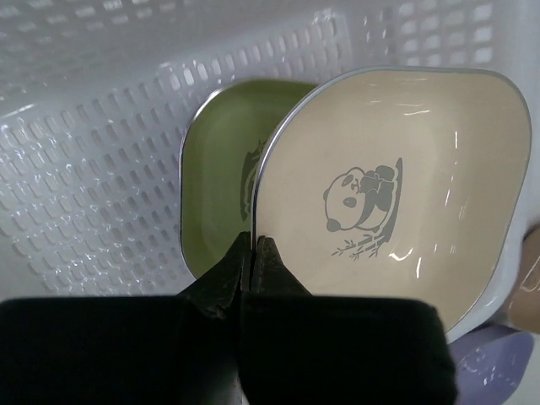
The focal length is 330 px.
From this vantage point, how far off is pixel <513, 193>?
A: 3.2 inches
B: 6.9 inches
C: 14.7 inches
B
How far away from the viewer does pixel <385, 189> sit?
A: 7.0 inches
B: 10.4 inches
A
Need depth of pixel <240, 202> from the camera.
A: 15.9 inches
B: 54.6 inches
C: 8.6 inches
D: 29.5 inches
C
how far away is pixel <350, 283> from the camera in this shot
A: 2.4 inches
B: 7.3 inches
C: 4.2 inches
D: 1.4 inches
B
